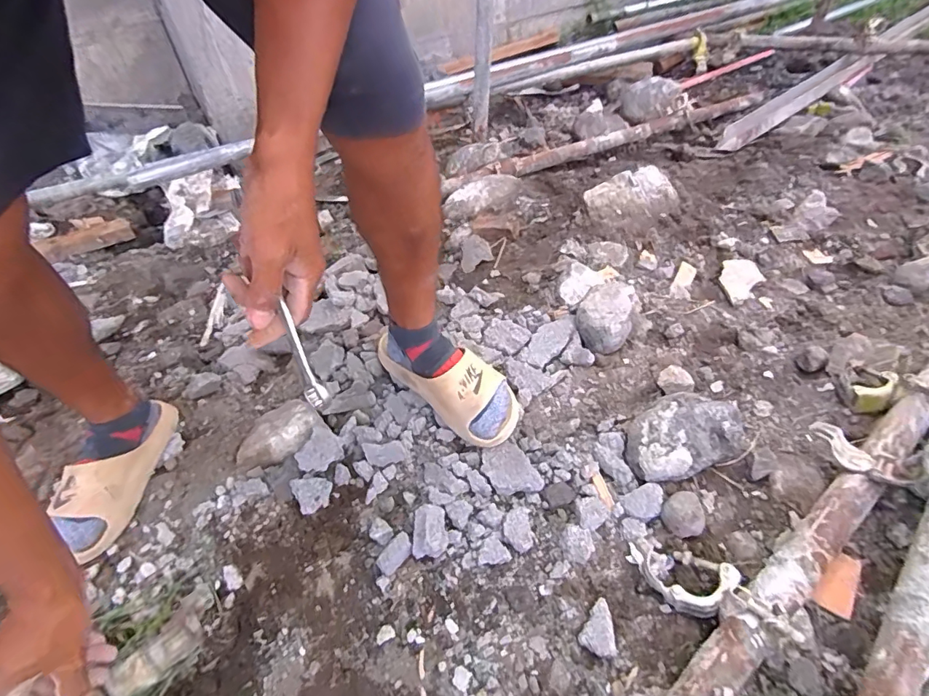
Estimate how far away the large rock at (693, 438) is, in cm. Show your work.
Opposite edges: (626, 438), (747, 439)
True size ≈ 17.7 cm
Apparent size = sqrt((747 - 626)^2 + (439 - 438)^2) = 121 px
Focal length ≈ 490 px
Depth = focal length * true size / apparent size = 490 * 17.7 / 121 = 71.7 cm
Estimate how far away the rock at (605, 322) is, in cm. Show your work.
Opposite edges: (606, 281), (606, 354)
True size ≈ 13.1 cm
Apparent size = 354 - 281 = 73 px
Depth = focal length * true size / apparent size = 490 * 13.1 / 73 = 87.9 cm
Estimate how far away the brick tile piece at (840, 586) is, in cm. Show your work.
Opposite edges: (851, 556), (829, 613)
True size ≈ 7.5 cm
Apparent size = sqrt((851 - 829)^2 + (613 - 556)^2) = 61 px
Depth = focal length * true size / apparent size = 490 * 7.5 / 61 = 60.2 cm
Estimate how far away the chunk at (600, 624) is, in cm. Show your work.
Opposite edges: (599, 597), (609, 658)
True size ≈ 7.3 cm
Apparent size = sqrt((609 - 599)^2 + (658 - 597)^2) = 62 px
Depth = focal length * true size / apparent size = 490 * 7.3 / 62 = 57.7 cm
